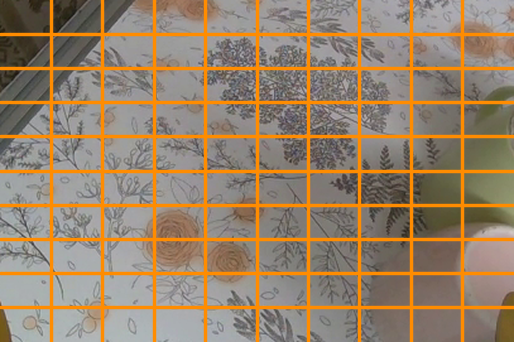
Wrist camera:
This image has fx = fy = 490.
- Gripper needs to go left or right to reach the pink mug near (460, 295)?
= right
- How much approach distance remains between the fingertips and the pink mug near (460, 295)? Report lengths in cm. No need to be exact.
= 10
